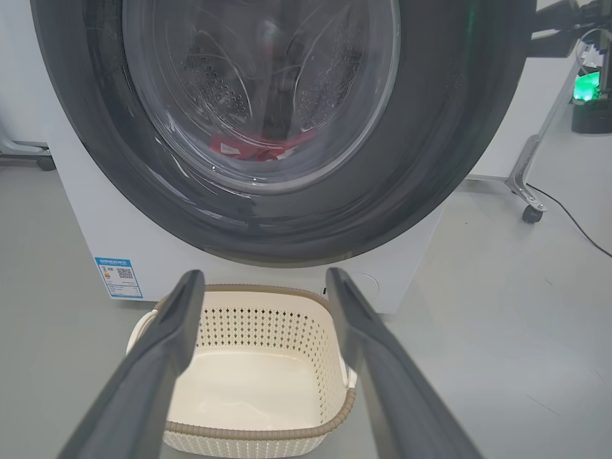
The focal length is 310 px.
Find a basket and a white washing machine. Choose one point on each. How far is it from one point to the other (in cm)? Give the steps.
Basket: at (241, 396), depth ≈ 43.5 cm
White washing machine: at (258, 150), depth ≈ 39.6 cm
Difference across the image ≈ 33.2 cm
Depth difference = 43.5 - 39.6 = 3.9 cm
Distance = √(difference across the image² + depth difference²) = √(33.2² + 3.9²) = 33.4 cm
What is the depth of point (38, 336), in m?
0.466
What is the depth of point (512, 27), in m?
0.229
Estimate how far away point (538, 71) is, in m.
0.784
